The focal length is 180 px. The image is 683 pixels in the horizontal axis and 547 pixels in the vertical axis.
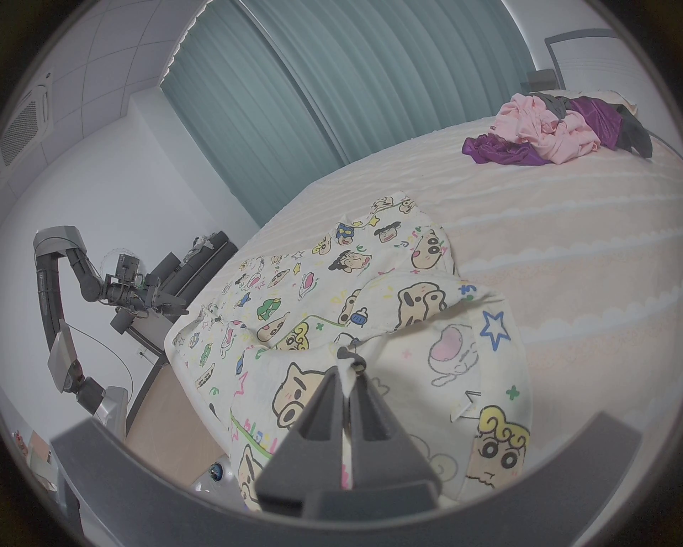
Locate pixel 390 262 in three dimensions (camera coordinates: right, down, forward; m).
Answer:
(0.055, -0.014, 0.201)

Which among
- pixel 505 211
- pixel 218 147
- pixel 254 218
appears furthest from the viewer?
pixel 254 218

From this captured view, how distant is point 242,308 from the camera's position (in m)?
0.324

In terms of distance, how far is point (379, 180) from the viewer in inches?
19.67

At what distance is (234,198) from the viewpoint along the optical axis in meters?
2.080

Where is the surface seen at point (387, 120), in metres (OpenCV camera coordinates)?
(0.357, -1.190, 1.130)

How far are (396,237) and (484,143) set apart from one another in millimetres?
365

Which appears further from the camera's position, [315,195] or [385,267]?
[315,195]

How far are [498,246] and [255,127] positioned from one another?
7.197ft

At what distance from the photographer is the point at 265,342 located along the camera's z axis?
0.210 m

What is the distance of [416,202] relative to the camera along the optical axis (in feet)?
0.953

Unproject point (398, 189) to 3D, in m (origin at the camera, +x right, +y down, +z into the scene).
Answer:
(0.126, -0.190, 0.377)

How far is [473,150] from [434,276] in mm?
430

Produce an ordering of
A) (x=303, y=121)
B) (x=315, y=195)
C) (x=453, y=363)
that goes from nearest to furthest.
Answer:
(x=453, y=363)
(x=315, y=195)
(x=303, y=121)

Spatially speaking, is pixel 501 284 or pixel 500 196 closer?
pixel 501 284

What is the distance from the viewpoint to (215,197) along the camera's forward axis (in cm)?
188.7

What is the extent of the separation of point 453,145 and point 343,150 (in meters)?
1.204

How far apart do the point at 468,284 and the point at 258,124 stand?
2.178m

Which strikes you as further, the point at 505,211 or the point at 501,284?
the point at 505,211

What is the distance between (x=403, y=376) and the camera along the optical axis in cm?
11.8

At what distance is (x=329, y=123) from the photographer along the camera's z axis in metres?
1.262

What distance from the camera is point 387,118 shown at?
112.1 centimetres

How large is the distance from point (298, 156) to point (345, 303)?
6.216 feet
